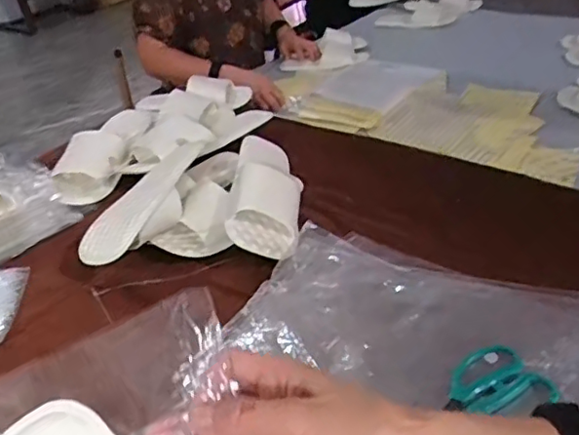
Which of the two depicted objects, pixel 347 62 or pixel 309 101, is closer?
pixel 309 101

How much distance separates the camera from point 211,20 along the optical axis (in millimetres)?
1604

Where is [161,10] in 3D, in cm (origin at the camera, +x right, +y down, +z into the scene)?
(-32.5, -52.5, 148.2)

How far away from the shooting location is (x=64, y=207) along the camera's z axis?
0.91 metres

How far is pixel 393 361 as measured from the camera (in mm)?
588

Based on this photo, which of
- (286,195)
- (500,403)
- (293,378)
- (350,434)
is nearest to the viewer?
(350,434)

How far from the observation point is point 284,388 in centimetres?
31.4

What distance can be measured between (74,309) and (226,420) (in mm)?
462

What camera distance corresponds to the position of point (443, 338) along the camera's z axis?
0.61m

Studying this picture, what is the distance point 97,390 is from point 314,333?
0.30 metres

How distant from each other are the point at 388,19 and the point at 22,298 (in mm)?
1758

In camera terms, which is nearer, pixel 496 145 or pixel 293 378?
pixel 293 378

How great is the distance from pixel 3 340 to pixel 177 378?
446 millimetres

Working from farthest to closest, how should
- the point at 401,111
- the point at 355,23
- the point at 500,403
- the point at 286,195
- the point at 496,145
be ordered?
the point at 355,23 → the point at 401,111 → the point at 496,145 → the point at 286,195 → the point at 500,403

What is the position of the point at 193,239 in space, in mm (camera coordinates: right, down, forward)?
(-127, 29, 773)

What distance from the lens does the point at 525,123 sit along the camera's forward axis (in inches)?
47.08

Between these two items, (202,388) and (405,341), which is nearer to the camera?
(202,388)

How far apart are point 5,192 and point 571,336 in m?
0.81

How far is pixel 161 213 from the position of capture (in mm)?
755

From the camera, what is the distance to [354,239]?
2.550 ft

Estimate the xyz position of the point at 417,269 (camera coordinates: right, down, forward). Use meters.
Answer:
(0.146, 0.059, 0.668)

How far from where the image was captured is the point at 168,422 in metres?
0.32

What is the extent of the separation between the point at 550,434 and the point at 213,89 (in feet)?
3.28
